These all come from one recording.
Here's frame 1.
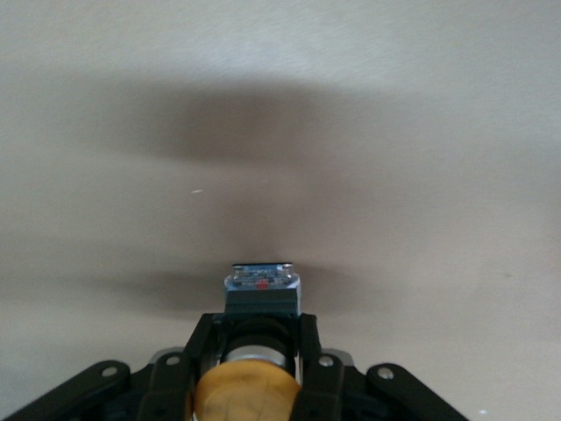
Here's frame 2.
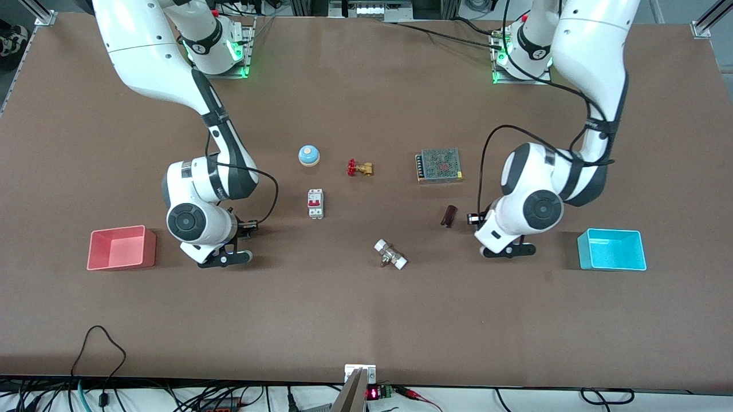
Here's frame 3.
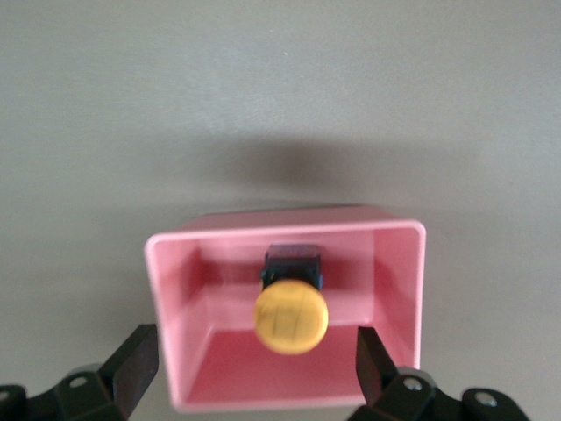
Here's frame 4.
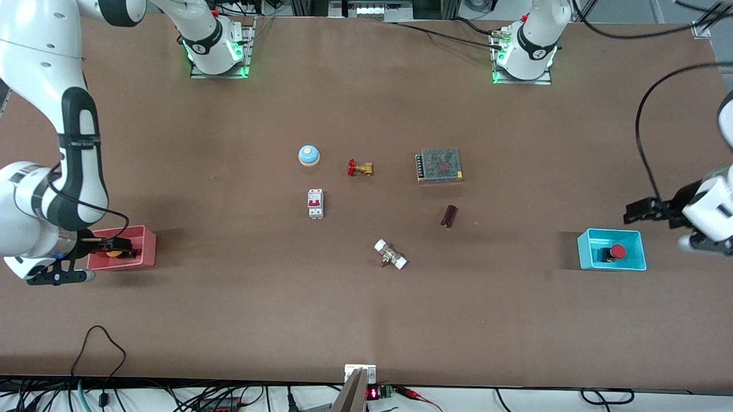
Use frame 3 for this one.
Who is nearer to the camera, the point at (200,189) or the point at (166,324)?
the point at (166,324)
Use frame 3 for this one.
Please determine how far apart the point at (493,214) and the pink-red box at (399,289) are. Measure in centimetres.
approximately 10.0 cm
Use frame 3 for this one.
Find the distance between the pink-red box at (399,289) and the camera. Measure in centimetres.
approximately 20.8 cm
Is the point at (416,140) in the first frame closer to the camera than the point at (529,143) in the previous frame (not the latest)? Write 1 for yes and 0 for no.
1
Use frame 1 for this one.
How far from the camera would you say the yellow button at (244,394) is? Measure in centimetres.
approximately 10.6 cm
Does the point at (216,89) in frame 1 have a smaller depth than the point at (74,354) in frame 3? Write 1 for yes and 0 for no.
1
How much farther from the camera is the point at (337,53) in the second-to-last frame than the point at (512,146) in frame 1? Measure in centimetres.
5.4 cm
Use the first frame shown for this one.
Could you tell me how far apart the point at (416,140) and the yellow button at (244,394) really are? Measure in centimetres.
approximately 13.1 cm
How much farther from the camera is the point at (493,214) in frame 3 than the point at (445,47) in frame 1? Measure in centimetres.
9.5 cm
